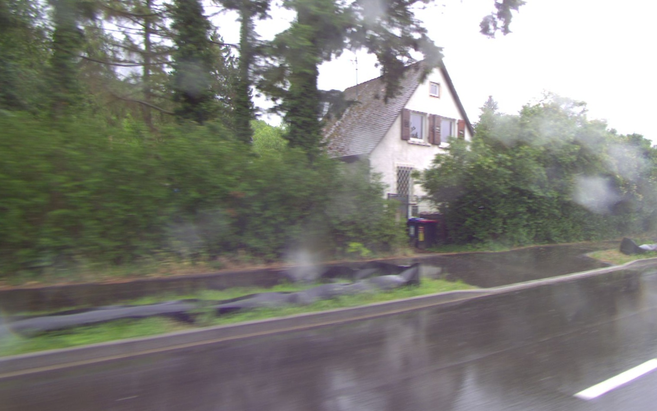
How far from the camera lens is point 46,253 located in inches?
310

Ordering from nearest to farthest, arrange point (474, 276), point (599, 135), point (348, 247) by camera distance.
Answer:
point (348, 247) → point (474, 276) → point (599, 135)

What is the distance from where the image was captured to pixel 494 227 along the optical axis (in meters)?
13.4

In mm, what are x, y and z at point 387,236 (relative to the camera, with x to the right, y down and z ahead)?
(1638, 826, 11812)

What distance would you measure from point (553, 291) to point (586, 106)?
22.6ft

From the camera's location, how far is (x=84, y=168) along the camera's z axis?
8.08m

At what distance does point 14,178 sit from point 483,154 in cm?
1146

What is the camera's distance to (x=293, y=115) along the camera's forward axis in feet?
40.6

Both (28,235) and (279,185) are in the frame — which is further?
(279,185)

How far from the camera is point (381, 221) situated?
1131cm

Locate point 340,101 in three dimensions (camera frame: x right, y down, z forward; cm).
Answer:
(38, -309, 1310)

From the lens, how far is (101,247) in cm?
822

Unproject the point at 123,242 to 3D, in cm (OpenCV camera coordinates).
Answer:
(-446, 77, 979)

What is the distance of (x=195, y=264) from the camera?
8990 mm

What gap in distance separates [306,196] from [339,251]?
170 centimetres

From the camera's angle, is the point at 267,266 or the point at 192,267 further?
the point at 267,266

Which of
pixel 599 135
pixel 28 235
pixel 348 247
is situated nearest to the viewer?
pixel 28 235

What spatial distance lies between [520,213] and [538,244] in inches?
57.6

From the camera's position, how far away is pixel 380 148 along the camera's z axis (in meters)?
19.5

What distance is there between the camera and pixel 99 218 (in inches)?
324

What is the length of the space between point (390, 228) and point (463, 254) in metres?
4.07

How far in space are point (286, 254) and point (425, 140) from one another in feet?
42.8

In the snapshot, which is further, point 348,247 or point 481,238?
point 481,238
